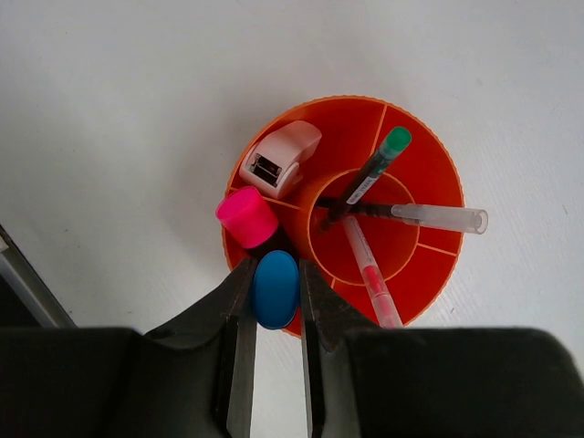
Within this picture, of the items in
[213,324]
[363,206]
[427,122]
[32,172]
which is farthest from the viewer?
[427,122]

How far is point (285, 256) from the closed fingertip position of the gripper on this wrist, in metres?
0.021

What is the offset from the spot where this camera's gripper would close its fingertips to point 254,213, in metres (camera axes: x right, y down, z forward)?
(-0.015, -0.022, 0.039)

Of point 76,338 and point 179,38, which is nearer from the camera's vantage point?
point 76,338

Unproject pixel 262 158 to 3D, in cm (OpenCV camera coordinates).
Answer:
(-1.8, -3.7, 20.0)

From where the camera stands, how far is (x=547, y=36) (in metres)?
0.320

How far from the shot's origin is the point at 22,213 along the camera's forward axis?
0.265 meters

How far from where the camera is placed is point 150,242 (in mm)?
281

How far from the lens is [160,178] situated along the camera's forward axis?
0.913ft

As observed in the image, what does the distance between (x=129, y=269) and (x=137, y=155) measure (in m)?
0.090

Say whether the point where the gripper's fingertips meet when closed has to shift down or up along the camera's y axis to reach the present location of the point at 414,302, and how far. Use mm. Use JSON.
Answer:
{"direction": "down", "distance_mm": 33}

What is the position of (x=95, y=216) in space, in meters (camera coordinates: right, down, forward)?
(-0.154, -0.006, 0.273)

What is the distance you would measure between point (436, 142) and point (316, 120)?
75 mm

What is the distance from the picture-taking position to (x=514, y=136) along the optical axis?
12.72 inches

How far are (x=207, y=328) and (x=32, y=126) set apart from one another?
27.3cm

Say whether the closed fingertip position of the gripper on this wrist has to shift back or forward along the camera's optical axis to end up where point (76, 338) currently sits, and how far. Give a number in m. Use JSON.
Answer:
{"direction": "back", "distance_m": 0.116}

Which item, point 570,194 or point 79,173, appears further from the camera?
point 570,194

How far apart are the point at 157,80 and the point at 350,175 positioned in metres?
0.180

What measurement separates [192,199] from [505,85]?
0.956 feet

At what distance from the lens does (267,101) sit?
28.6cm

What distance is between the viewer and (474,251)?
0.327 metres

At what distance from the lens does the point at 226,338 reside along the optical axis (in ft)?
0.214

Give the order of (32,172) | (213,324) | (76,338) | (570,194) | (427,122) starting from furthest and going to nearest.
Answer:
(570,194), (427,122), (32,172), (213,324), (76,338)

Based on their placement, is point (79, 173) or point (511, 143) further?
point (511, 143)

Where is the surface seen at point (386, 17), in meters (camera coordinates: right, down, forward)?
(0.077, -0.172, 0.295)

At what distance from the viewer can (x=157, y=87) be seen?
272mm

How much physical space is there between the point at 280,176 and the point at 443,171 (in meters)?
0.103
